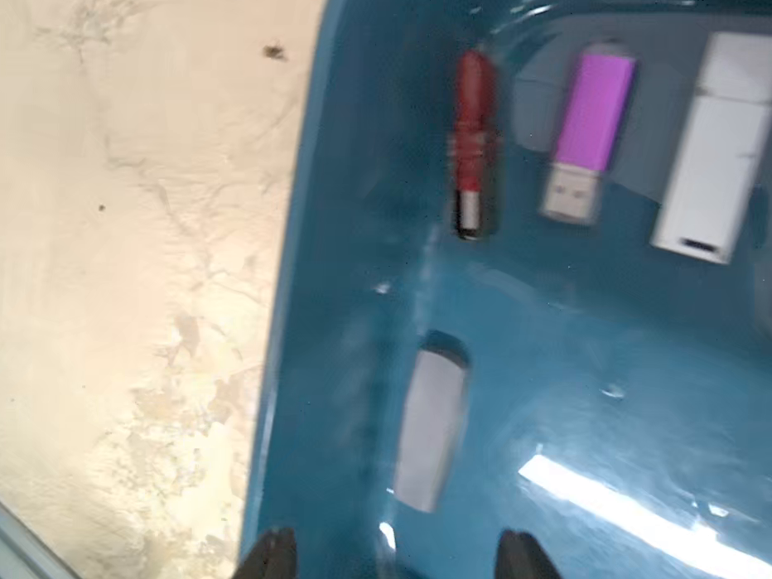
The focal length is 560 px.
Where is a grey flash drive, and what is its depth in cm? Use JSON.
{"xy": [431, 422], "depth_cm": 19.8}
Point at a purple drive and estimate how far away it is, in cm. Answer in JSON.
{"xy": [594, 110], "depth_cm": 16.8}
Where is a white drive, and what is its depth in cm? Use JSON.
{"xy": [721, 146], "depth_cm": 15.3}
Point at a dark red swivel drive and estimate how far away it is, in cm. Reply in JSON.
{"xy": [473, 142], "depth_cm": 17.9}
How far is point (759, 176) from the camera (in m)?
0.154
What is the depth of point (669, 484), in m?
0.168
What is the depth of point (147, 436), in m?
0.288
